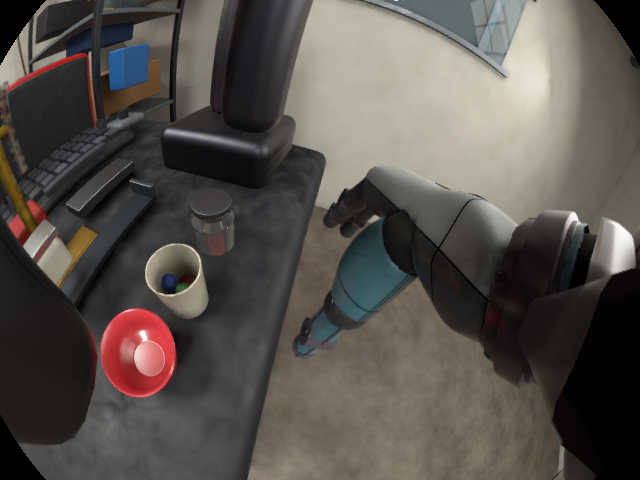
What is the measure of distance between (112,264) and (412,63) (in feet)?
5.824

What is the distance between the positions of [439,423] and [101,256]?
72.19 inches

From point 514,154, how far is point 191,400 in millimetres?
2371

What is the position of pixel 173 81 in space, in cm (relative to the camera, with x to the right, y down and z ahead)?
(-104.9, -113.5, 103.1)

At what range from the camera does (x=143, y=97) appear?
0.881m

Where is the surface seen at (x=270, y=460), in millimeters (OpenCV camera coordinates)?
(-253, 1127, 695)

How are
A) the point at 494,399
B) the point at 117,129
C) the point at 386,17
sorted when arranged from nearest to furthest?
the point at 117,129 → the point at 386,17 → the point at 494,399

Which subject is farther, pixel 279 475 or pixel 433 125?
pixel 433 125

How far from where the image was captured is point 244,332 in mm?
246

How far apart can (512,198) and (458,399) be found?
6.282 feet

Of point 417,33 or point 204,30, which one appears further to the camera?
point 204,30

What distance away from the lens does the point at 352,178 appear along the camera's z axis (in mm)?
1826

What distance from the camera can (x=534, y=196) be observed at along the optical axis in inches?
58.65

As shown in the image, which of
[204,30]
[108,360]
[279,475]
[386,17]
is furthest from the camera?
[204,30]

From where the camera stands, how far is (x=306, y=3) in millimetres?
134

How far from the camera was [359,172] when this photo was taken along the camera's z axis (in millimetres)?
1774

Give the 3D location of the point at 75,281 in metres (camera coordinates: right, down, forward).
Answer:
(-0.353, 0.060, 0.170)

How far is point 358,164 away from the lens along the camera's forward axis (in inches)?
67.80

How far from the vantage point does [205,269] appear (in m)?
0.287

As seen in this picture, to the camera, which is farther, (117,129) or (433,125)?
(433,125)

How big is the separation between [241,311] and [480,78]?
1935 mm

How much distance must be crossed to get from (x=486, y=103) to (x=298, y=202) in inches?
69.21

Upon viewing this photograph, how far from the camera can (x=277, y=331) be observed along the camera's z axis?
10.80 inches
